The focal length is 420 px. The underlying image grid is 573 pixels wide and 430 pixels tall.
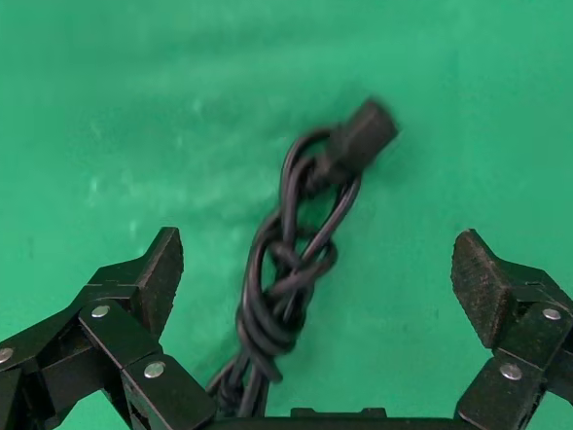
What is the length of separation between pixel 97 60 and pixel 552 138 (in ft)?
0.79

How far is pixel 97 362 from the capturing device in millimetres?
104

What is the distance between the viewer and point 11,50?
0.718 feet

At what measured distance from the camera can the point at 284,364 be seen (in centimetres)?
24.9

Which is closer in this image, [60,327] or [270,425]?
[270,425]

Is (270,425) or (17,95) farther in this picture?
(17,95)

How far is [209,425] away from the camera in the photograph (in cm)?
7.3

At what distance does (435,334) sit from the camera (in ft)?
0.80

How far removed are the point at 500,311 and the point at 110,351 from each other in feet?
0.34

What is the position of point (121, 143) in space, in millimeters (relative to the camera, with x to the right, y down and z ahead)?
(-88, -38, 227)

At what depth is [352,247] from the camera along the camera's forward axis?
0.769ft

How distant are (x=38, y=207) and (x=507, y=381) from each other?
0.24 metres

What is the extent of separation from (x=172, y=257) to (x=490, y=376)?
0.10 meters

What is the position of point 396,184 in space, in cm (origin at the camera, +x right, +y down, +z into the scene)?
(5.9, -1.6, 22.7)

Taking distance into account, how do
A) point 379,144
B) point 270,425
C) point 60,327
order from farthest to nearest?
point 379,144, point 60,327, point 270,425

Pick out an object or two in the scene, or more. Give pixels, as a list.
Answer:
- power cord [292,273]

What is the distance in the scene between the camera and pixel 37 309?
9.74 inches

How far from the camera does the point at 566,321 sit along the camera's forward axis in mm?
99
